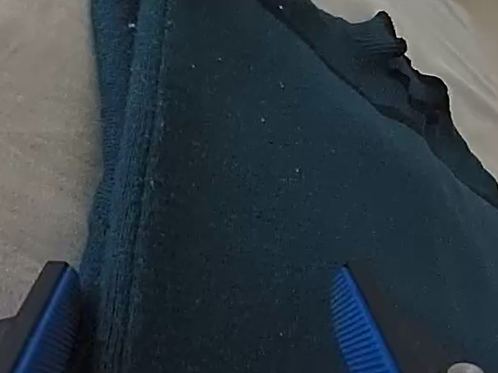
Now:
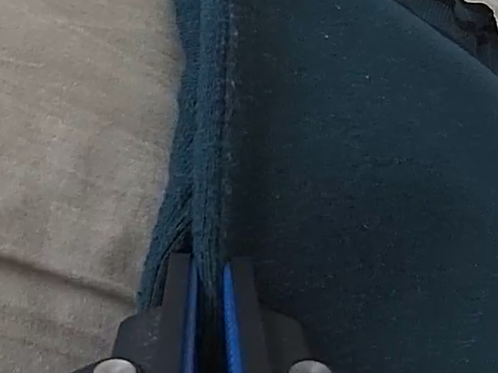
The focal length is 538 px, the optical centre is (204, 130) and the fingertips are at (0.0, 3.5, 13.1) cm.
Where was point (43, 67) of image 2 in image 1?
out of view
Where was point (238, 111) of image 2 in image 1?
[156, 212]
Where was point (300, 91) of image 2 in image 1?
[227, 185]
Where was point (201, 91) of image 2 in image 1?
[117, 192]
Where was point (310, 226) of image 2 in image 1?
[226, 334]
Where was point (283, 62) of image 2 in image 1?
[213, 151]
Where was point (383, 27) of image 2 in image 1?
[328, 112]
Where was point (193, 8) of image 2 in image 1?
[120, 93]
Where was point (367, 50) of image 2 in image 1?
[306, 138]
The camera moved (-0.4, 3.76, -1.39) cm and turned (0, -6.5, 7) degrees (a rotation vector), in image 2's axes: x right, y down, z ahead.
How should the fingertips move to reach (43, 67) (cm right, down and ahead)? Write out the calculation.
Same point in image 1: out of view, so can't triangulate
Depth by eye ~ 14.1 cm
Right of the camera ~ -4.4 cm
Down from the camera ~ -1.7 cm
From the fingertips = (right, down, depth) - fingertips = (-4.4, -1.7, 14.1) - (0.0, 3.5, 13.1) = (-4.4, -5.2, 1.0) cm
Between the fingers? no
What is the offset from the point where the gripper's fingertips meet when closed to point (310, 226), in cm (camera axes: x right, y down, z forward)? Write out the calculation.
Same point in image 1: (226, 334)
Lens distortion: too large to triangulate
Depth by eye ~ 16.6 cm
Right of the camera = (x - centre x) * depth / focal length = (310 - 204) * 16.6 / 538 = 3.3 cm
Down from the camera = (y - centre y) * depth / focal length = (226 - 130) * 16.6 / 538 = 3.0 cm
From the fingertips = (right, down, depth) - fingertips = (3.3, 3.0, 16.6) - (0.0, 3.5, 13.1) = (3.3, -0.5, 3.5) cm
Between the fingers? no
